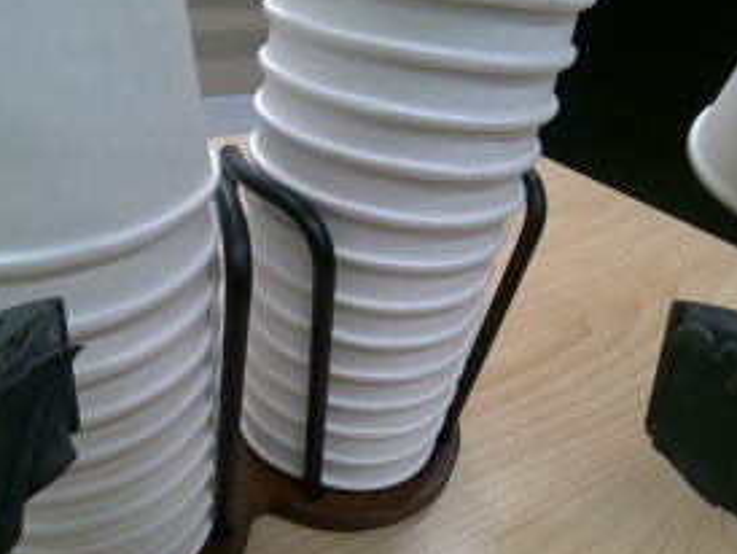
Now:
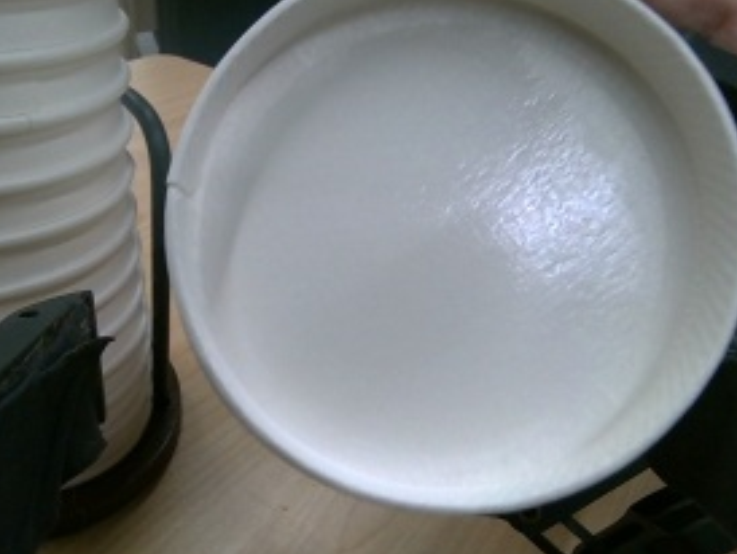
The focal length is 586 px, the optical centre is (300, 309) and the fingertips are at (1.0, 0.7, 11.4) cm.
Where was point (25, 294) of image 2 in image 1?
[409, 315]
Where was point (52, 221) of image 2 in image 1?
[453, 258]
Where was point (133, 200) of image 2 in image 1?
[494, 264]
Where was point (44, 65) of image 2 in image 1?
[506, 131]
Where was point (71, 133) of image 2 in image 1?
[493, 189]
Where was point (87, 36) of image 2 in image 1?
[535, 113]
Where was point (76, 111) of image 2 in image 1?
[506, 172]
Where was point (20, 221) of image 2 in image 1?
[433, 253]
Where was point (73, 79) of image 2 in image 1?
[515, 147]
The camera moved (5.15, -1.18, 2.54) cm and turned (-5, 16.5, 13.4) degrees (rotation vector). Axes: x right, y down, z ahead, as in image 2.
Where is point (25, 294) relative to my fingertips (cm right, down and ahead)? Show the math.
Match in image 1: (409, 315)
Lens distortion: small
Corrected for the turn = (409, 315) rotated by (5, -16.5, -13.4) degrees = (233, 259)
Shift in x = 233 - 25 = 208 px
Pixels from centre = 233 - 300 = -67 px
Depth = (focal length * move right - pixels from centre * move ahead) / shift = (586 * 5.15 - (-67) * 2.54) / 208 = (3017.9 - (-170.18)) / 208 = 3188.08 / 208 = 15.3 cm
Right of the camera = (x - centre x) * depth / focal length = (25 - 300) * 15.3 / 586 = -7.2 cm
Down from the camera = (y - centre y) * depth / focal length = (294 - 309) * 15.3 / 586 = -0.4 cm
From the fingertips = (right, down, depth) - fingertips = (-7.2, -0.4, 15.3) - (1.0, 0.7, 11.4) = (-8.2, -1.1, 3.9) cm
Between the fingers? no
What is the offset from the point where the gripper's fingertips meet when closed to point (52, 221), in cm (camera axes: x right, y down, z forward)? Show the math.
Match in image 1: (453, 258)
Lens distortion: small
Corrected for the turn = (453, 258) rotated by (5, -16.5, -13.4) degrees = (262, 194)
Shift in x = 262 - 52 = 210 px
Pixels from centre = 262 - 300 = -38 px
Depth = (focal length * move right - pixels from centre * move ahead) / shift = (586 * 5.15 - (-38) * 2.54) / 210 = (3017.9 - (-96.52)) / 210 = 3114.42 / 210 = 14.8 cm
Right of the camera = (x - centre x) * depth / focal length = (52 - 300) * 14.8 / 586 = -6.3 cm
Down from the camera = (y - centre y) * depth / focal length = (221 - 309) * 14.8 / 586 = -2.2 cm
From the fingertips = (right, down, depth) - fingertips = (-6.3, -2.2, 14.8) - (1.0, 0.7, 11.4) = (-7.3, -2.9, 3.4) cm
Between the fingers? no
